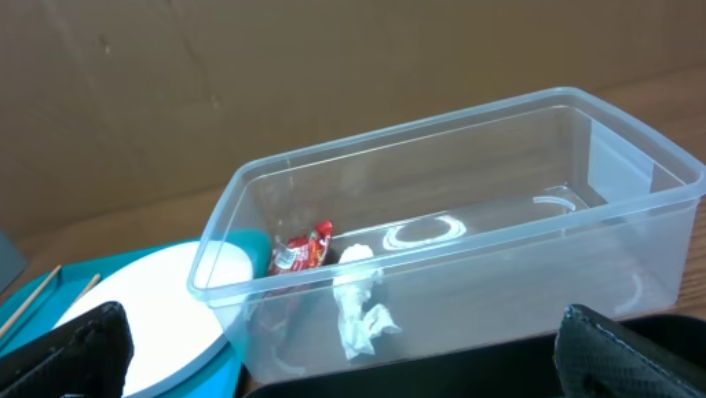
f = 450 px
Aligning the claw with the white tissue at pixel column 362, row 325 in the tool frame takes 1.3 cm to the right and 14.4 cm down.
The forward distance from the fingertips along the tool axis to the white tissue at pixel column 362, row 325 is 14.8 cm.
